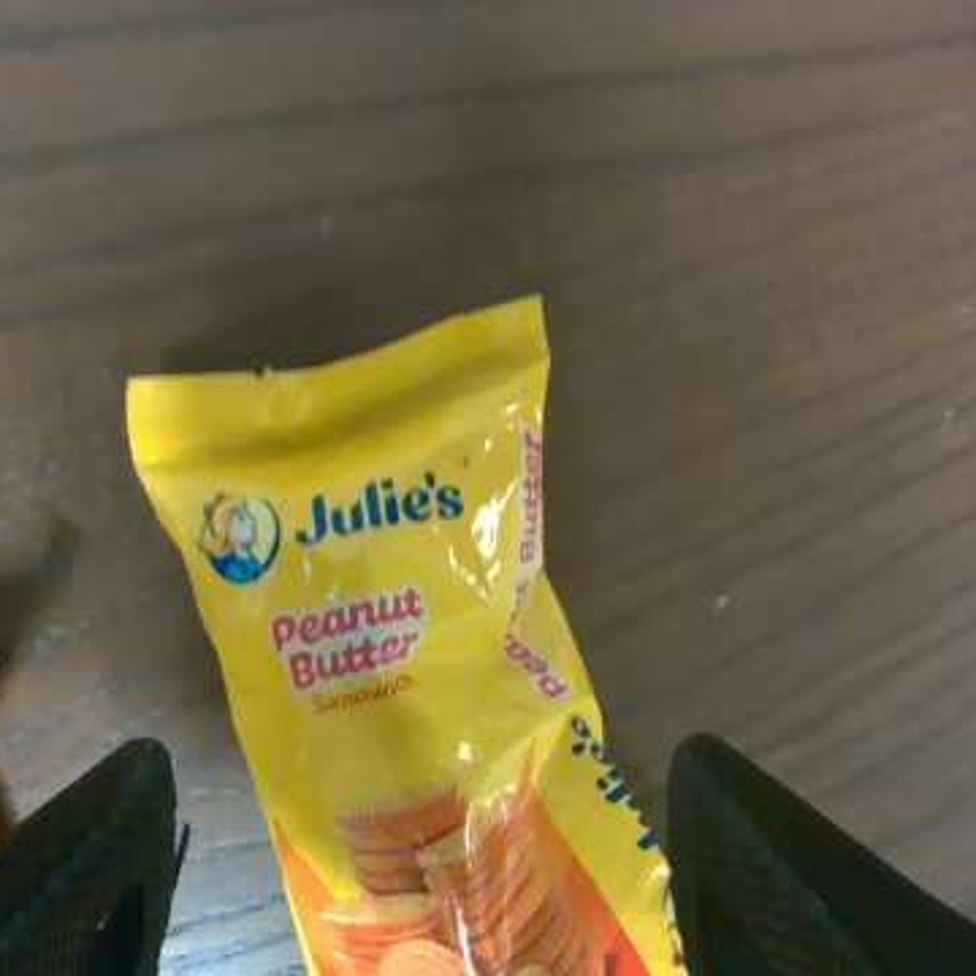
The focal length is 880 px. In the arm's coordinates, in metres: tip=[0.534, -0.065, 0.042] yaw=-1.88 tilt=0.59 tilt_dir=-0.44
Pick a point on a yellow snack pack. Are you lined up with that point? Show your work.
Yellow snack pack: pixel (340, 475)
Where the gripper would land: (396, 770)
Offset right in the picture ≈ -0.008 m
Offset up in the picture ≈ 0.039 m
Picture right, in the arm's axes = (cos(yaw), sin(yaw)) = (cos(-1.88), sin(-1.88)) = (-0.304, -0.953)
Picture up, in the arm's axes = (-sin(yaw), cos(yaw)) = (0.953, -0.304)
Move = offset right × picture right + offset up × picture up = -0.008 × (-0.304, -0.953) + 0.039 × (0.953, -0.304) = (0.040, -0.004) m
Goal = tip + move = (0.534, -0.065) + (0.040, -0.004) = (0.574, -0.069) m
Distance to move = √(0.040² + (-0.004)²) = 0.040 m
Lined up (within 0.02 m)? 0.040 ≥ 0.02, so no
